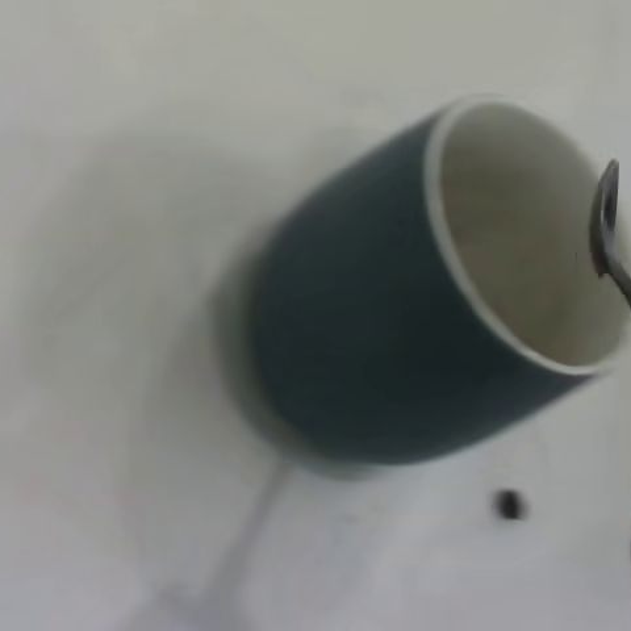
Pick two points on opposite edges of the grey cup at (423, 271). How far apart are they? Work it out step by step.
Real size ≈ 8.4 cm
Edges: (359, 162), (511, 423)
Apparent size = √((511 - 359)² + (423 - 162)²) = 302 px
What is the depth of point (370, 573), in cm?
25.1
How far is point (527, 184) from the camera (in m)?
0.247
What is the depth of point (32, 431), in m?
0.204
